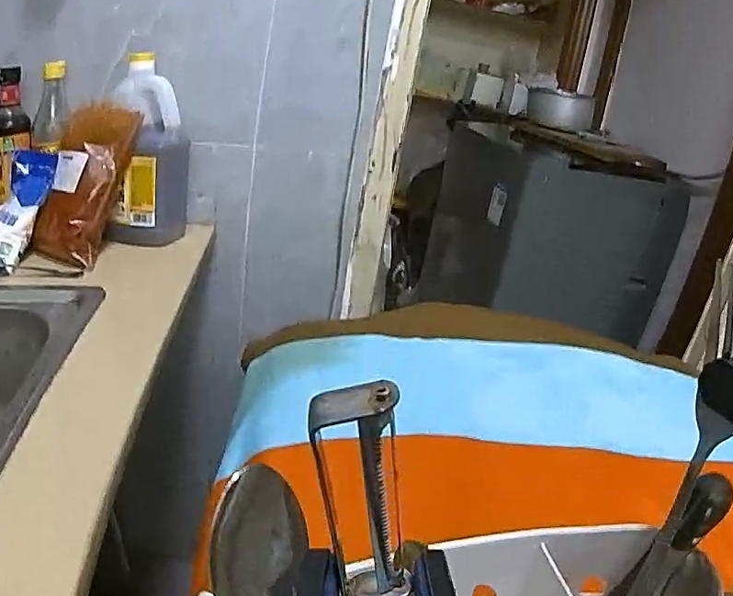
The range from the camera to the spot at 414,383 is 48.0 cm.
The depth of the spot at 167,509 is 100.5 cm.
In terms of distance to the camera, between the spot at 320,335 and the spot at 286,181 the larger belongs to the spot at 286,181.
The distance separating the spot at 711,152 and the spot at 167,509 is roughly 153.4 cm.
